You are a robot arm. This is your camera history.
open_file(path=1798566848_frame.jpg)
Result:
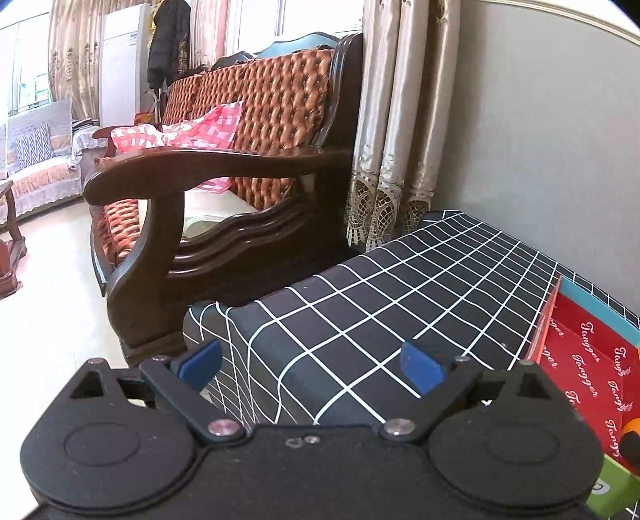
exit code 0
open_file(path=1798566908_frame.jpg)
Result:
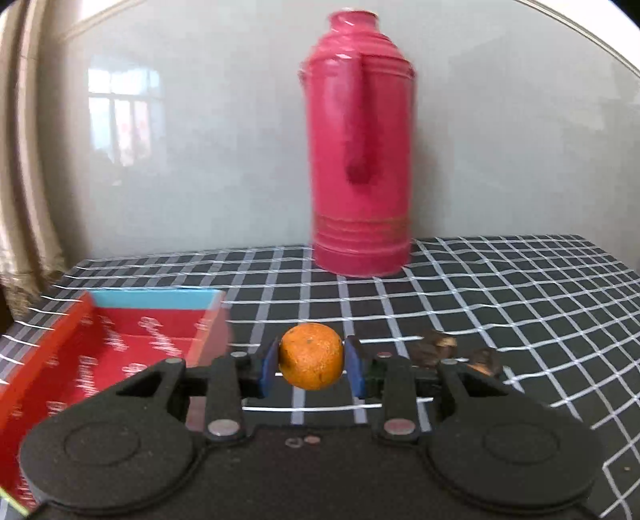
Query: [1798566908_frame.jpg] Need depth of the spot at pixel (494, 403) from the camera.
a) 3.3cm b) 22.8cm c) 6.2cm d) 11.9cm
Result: c) 6.2cm
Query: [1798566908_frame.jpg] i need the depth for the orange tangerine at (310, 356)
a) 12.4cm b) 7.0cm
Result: a) 12.4cm
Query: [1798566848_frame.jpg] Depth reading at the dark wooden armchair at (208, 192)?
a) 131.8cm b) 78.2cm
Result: b) 78.2cm
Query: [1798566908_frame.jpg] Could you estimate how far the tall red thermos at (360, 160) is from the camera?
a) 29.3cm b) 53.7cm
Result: a) 29.3cm
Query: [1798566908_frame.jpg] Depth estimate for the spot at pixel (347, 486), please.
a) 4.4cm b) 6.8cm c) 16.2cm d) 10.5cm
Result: a) 4.4cm
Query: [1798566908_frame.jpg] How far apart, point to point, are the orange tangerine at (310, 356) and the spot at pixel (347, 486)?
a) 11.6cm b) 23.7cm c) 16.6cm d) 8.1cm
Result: d) 8.1cm
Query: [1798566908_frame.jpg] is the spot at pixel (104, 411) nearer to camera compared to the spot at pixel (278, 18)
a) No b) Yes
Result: b) Yes
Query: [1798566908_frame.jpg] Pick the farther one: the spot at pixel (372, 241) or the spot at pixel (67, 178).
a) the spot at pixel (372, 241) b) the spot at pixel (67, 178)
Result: b) the spot at pixel (67, 178)
